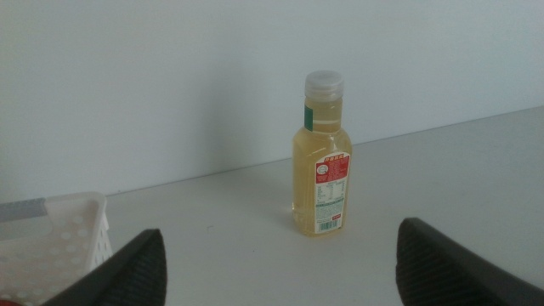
Input: Looking at this photo, is point (337,264) or point (291,76) farther from where the picture was taken?
1: point (337,264)
2: point (291,76)
Output: 2: point (291,76)
Input: Distance of point (361,183) from the lens?
1: 2639 mm
2: 562 mm
3: 1218 mm
Output: 2: 562 mm
Input: depth of point (365,247)
1: 687 mm
2: 462 mm
3: 310 mm
Output: 2: 462 mm
Input: Looking at this photo, would you say point (448,127) is nearer to the camera than point (138,275)?
1: No
2: Yes
Output: 1: No
Input: In the actual world, point (448,127) is how far from point (361,183)?
1: 368 mm
2: 580 mm
3: 234 mm
4: 148 mm
Output: 3: 234 mm
Input: What is the depth value of point (367,121)?
1: 639 mm
2: 953 mm
Output: 1: 639 mm
